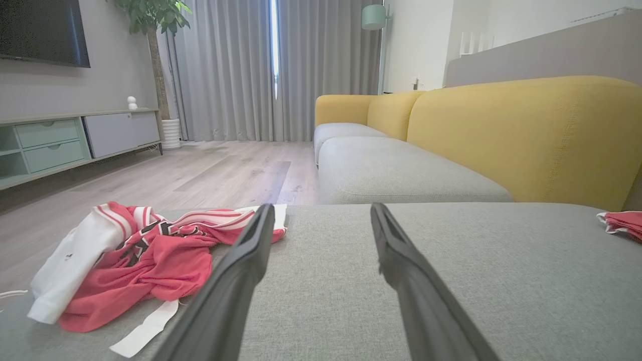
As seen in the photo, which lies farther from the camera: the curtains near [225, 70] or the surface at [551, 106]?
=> the curtains near [225, 70]
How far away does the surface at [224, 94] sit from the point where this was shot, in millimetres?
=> 3525 millimetres
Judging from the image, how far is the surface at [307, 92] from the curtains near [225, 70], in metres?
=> 1.179 metres
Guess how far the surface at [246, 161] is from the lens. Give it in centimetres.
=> 246.3 centimetres
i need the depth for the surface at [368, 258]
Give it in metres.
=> 0.318 metres
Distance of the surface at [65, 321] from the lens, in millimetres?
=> 222 millimetres
